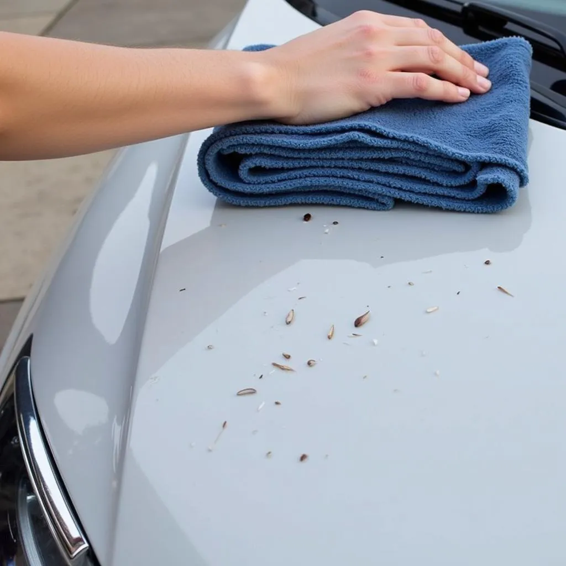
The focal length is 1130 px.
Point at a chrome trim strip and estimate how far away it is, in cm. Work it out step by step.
Location: (45, 469)
Edge pixels: (17, 363), (72, 559)
Size in the image = √((72 − 17)² + (559 − 363)²) = 204 px
Physical size ≈ 15.2 cm
Distance = focal length × physical size / size in the image = 1130 × 15.2 / 204 = 84.2 cm
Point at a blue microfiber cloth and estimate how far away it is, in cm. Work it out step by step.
Location: (388, 150)
Edge pixels: (203, 180), (526, 127)
Size in the image = √((526 − 203)² + (180 − 127)²) = 327 px
Physical size ≈ 28.4 cm
Distance = focal length × physical size / size in the image = 1130 × 28.4 / 327 = 98.1 cm
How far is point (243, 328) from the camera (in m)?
0.875
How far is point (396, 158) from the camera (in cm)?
97.5
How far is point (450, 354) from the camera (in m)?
0.830
